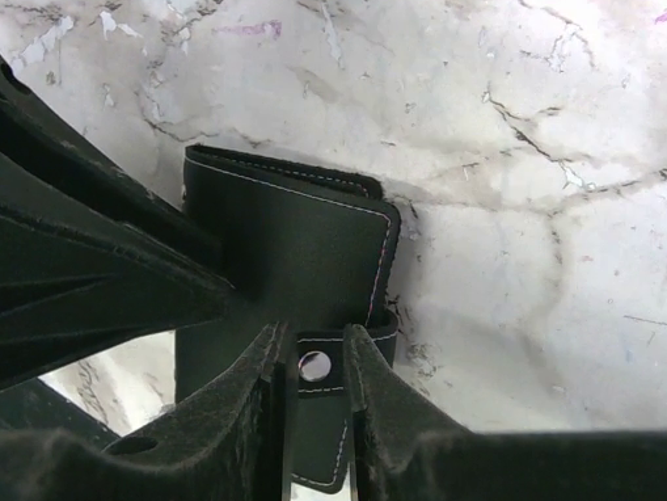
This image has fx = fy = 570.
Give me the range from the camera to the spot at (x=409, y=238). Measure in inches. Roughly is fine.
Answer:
7 inches
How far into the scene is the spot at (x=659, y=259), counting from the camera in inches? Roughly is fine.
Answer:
6 inches
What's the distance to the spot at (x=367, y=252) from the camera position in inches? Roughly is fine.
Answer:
7 inches
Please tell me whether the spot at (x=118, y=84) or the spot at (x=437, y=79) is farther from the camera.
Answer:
the spot at (x=118, y=84)
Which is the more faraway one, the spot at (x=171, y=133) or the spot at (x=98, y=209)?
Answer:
the spot at (x=171, y=133)
